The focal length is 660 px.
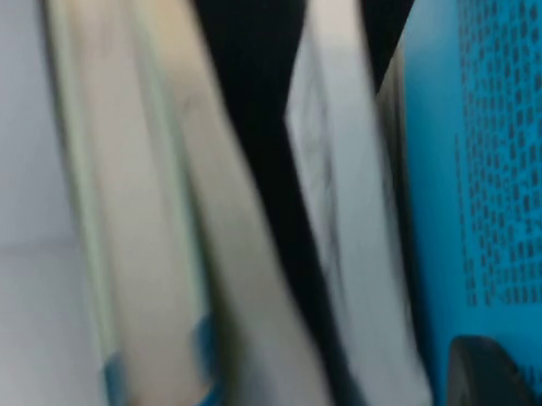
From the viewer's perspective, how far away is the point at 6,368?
1.386 feet

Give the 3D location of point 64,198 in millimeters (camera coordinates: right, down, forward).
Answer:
(-135, -3, 439)

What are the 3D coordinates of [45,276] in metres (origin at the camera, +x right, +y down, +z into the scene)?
(-0.155, 0.051, 0.462)

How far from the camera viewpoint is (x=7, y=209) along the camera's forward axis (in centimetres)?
43.0

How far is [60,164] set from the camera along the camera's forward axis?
412mm

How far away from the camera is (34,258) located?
1.537ft

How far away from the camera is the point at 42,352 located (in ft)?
1.42

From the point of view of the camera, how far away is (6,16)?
12.58 inches

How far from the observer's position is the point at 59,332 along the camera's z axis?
17.38 inches

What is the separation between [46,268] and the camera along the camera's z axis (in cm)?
46.6

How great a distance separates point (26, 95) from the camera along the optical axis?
14.21 inches

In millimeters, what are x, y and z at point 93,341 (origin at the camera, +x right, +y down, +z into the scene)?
(-117, 92, 441)
